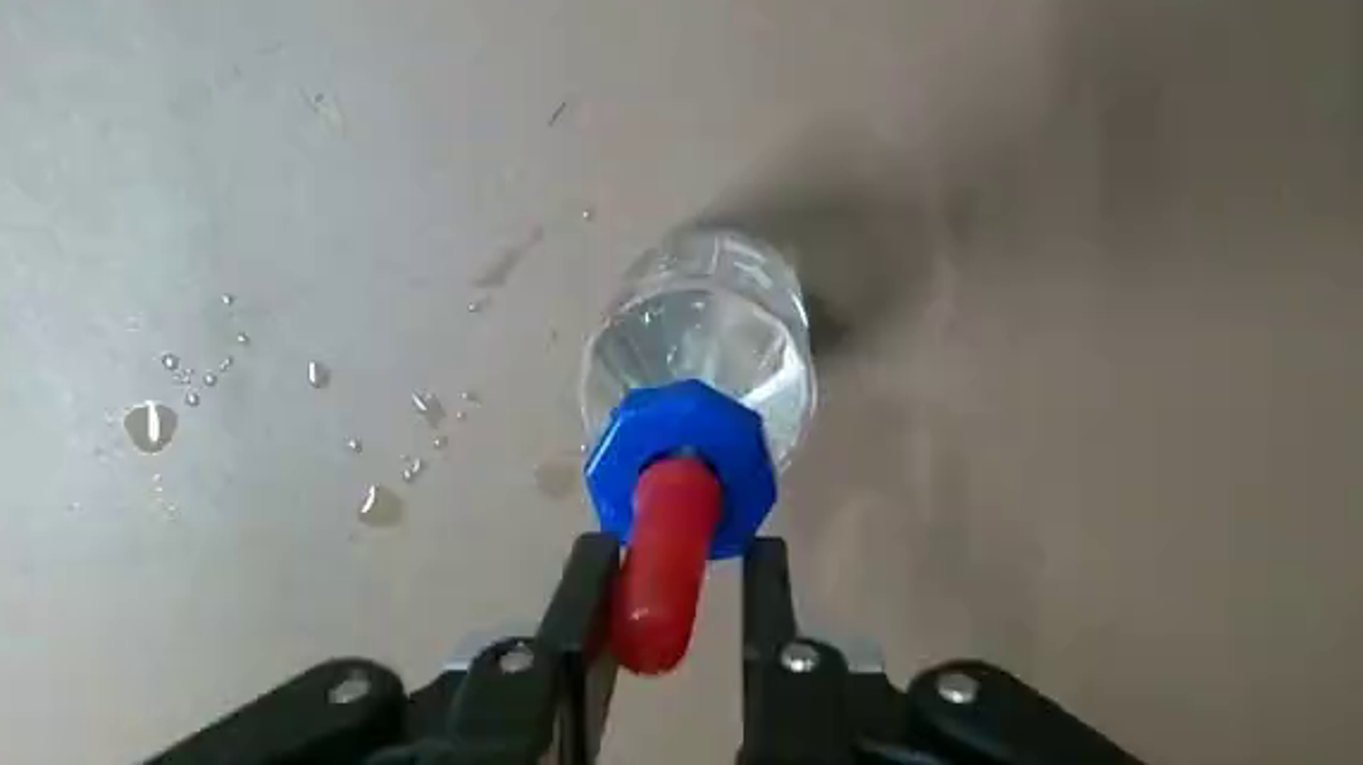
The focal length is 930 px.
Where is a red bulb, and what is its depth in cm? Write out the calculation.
Position in the image: (677, 494)
Endpoints: (626, 558), (703, 573)
Size in the image = sqrt((703 - 626)^2 + (573 - 558)^2) = 78 px
Actual size ≈ 1.2 cm
Distance = focal length * actual size / size in the image = 930 * 1.2 / 78 = 14.3 cm
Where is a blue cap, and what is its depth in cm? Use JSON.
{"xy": [682, 420], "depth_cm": 16.7}
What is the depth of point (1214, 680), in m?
0.30
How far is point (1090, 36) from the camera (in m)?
0.25
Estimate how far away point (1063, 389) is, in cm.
27.8
